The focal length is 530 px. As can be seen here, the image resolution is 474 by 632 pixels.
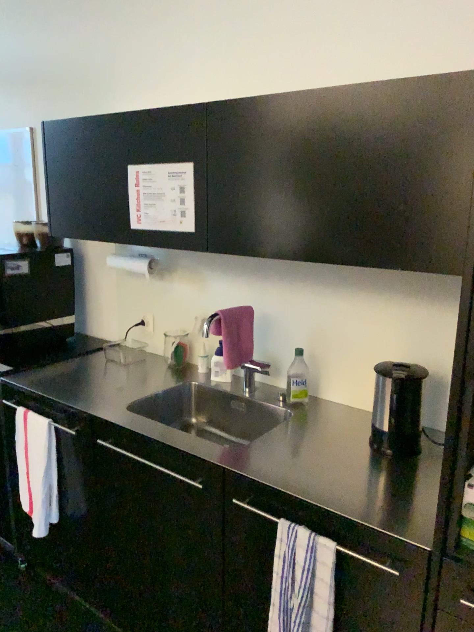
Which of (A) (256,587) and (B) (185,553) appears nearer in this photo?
(A) (256,587)

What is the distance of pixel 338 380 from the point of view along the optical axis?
1.85m

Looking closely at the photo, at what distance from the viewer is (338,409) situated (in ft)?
6.15

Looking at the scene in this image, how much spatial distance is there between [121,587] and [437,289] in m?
1.45

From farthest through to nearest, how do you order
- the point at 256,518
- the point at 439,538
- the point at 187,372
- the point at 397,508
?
1. the point at 187,372
2. the point at 256,518
3. the point at 397,508
4. the point at 439,538

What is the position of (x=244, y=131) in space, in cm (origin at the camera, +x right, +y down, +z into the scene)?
(2, -51, 150)

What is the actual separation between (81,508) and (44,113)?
188cm

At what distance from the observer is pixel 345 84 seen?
1.61 m

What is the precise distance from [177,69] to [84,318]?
4.17 feet

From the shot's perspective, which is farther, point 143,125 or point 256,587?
point 143,125

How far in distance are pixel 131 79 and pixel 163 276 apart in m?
0.84

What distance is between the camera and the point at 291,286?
191 cm

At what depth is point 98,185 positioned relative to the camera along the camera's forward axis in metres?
1.92

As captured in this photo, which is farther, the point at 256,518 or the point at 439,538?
the point at 256,518

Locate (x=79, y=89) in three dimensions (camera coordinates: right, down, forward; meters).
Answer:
(-0.72, -1.01, 2.41)

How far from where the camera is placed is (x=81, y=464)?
1815 millimetres

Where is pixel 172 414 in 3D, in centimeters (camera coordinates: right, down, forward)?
(-24, 40, 201)

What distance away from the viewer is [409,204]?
125 cm

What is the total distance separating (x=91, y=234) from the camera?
199 cm

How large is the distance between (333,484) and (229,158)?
3.13 feet

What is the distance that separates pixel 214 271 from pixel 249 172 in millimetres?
654

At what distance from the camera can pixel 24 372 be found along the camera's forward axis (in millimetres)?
2131

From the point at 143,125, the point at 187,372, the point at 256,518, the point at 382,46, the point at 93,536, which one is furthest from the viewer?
the point at 187,372
